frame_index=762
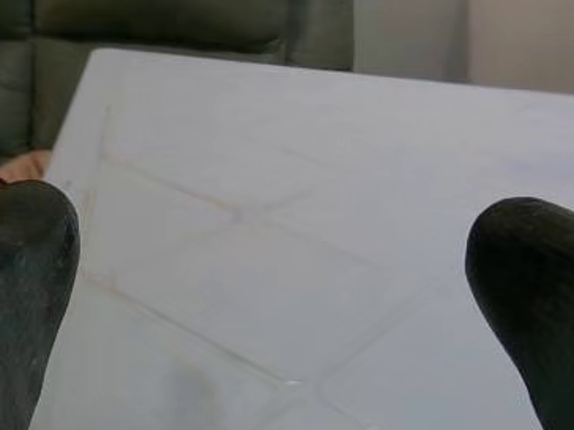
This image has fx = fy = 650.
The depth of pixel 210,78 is 771 millimeters.
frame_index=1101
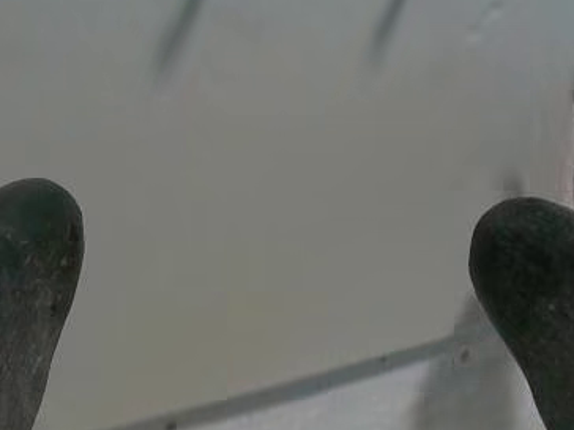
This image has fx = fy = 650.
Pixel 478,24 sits 193 millimeters from the camera.
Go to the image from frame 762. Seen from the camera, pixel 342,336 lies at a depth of 304 millimeters.
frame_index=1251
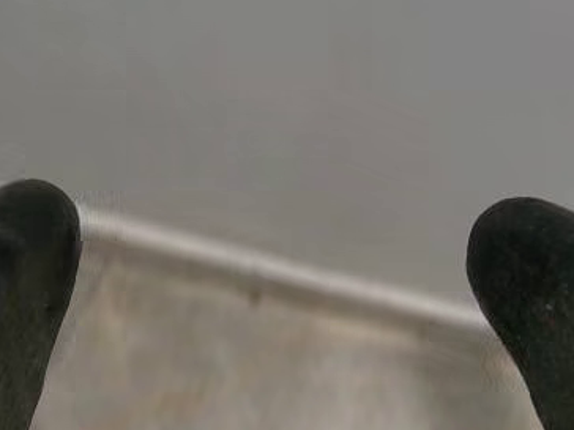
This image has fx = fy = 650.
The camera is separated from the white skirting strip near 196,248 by 675 millimeters.
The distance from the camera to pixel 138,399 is 691 millimeters.
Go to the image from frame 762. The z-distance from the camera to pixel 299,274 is 347 millimeters.
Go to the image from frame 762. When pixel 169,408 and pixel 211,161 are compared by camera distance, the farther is pixel 211,161.
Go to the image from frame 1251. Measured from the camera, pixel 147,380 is 699 millimeters away.
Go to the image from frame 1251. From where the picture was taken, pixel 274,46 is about 366 millimeters away.
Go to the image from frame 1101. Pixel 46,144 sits 152 millimeters from the camera.
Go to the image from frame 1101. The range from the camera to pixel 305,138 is 182 millimeters.
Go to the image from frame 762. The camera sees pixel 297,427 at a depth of 248 millimeters.
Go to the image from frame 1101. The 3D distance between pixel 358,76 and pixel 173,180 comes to 60 millimeters.
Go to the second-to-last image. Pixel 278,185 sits 184 millimeters from the camera.
